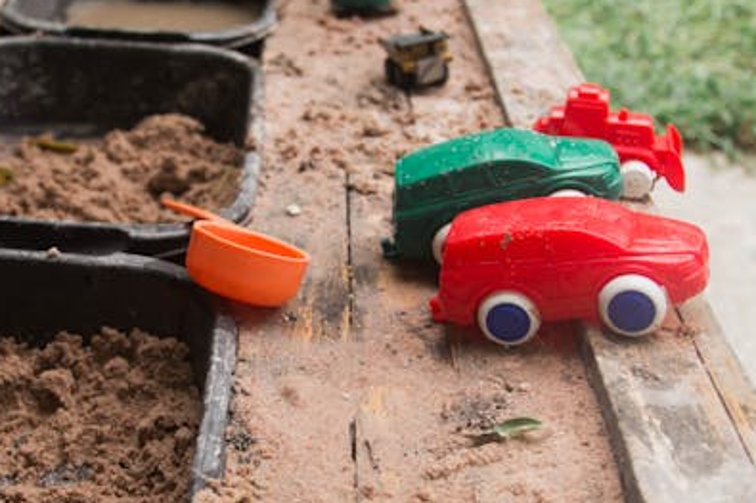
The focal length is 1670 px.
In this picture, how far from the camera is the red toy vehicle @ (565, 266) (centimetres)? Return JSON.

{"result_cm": 103.0}

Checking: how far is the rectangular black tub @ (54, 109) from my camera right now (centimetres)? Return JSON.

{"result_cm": 153.9}

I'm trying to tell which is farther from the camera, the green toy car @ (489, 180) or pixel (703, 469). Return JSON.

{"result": "green toy car @ (489, 180)"}

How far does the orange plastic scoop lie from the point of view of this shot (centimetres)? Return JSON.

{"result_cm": 105.8}

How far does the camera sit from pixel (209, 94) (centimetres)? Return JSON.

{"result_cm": 149.6}

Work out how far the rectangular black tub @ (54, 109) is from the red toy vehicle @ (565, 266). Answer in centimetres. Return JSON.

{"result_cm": 64.9}

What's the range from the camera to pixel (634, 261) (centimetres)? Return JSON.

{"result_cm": 102.7}

